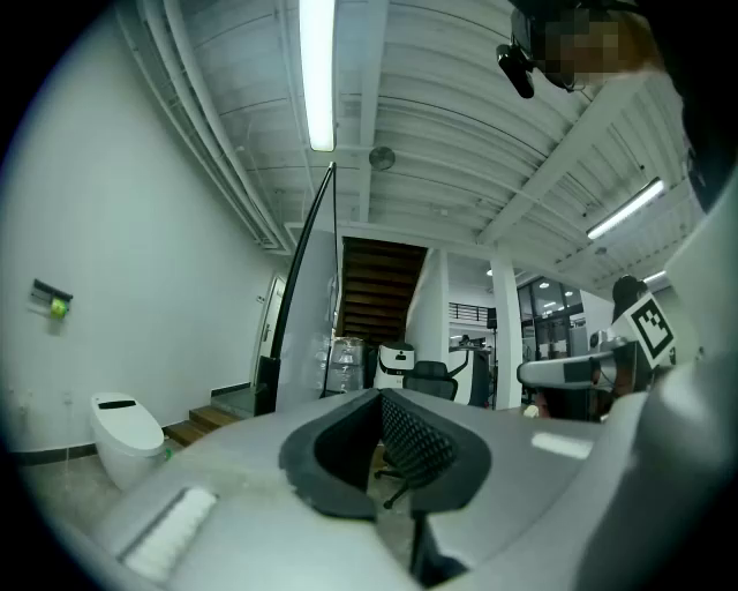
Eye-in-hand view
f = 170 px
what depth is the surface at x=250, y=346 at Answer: Maybe 252.2 cm.
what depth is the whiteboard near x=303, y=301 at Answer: Maybe 45.5 cm.
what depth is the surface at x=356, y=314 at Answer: Maybe 345.5 cm.
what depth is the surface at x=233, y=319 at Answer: Maybe 208.8 cm.
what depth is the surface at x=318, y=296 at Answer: Maybe 66.9 cm.
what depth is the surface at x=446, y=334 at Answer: Maybe 209.1 cm.
